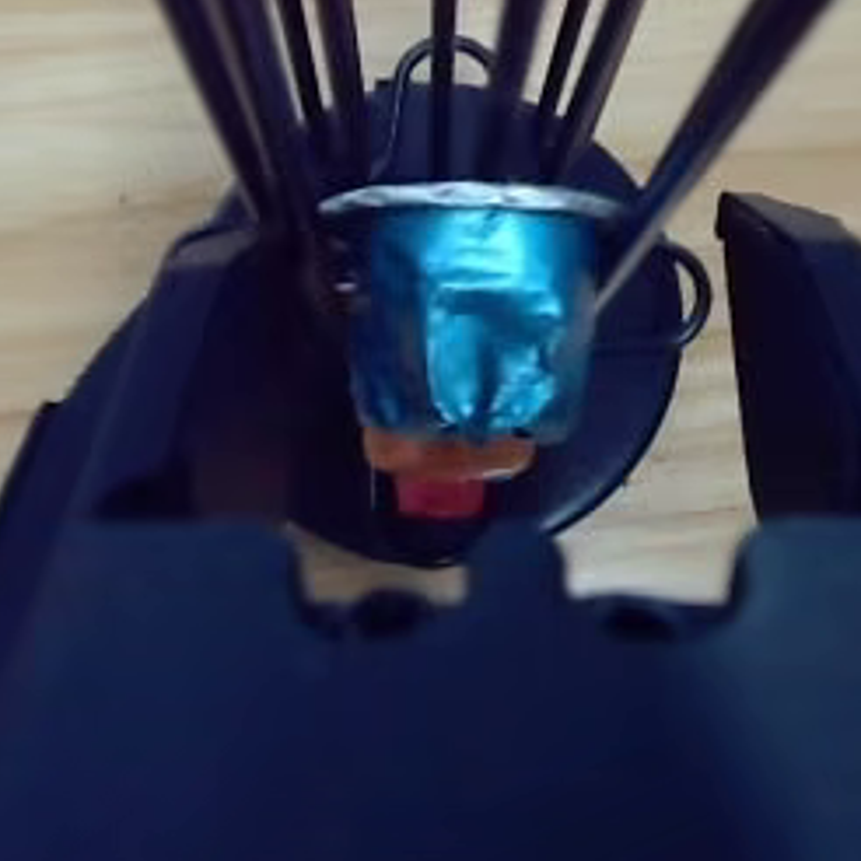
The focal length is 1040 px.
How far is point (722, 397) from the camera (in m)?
0.239
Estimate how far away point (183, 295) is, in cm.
9.6
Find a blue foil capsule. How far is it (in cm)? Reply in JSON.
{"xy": [477, 274], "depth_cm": 10.7}
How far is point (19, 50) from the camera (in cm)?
24.6
